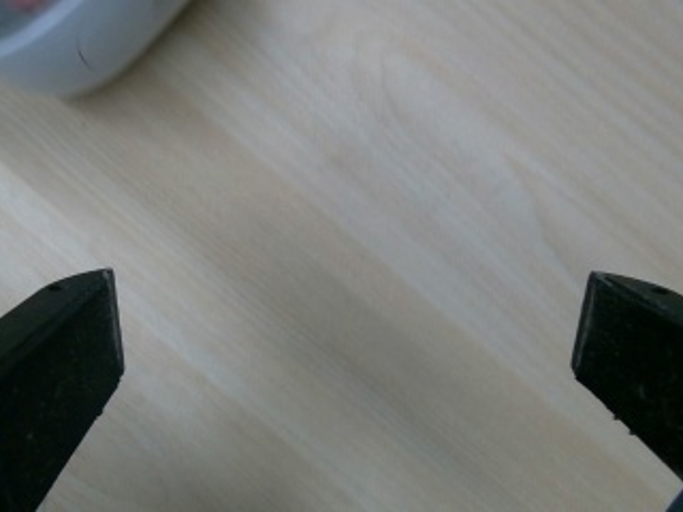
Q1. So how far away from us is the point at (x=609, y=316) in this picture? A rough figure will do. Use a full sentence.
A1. The distance between the lens and the point at (x=609, y=316) is 3in.

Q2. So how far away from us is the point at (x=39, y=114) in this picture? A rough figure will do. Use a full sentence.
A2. The distance between the lens and the point at (x=39, y=114) is 7in.

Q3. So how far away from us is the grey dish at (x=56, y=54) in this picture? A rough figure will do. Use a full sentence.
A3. The distance between the lens and the grey dish at (x=56, y=54) is 6in.

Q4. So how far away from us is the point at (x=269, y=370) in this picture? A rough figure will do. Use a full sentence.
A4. The distance between the lens and the point at (x=269, y=370) is 7in.

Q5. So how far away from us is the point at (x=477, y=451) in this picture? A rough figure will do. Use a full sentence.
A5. The distance between the lens and the point at (x=477, y=451) is 8in.

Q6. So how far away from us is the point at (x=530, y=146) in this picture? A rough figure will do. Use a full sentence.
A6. The distance between the lens and the point at (x=530, y=146) is 8in.

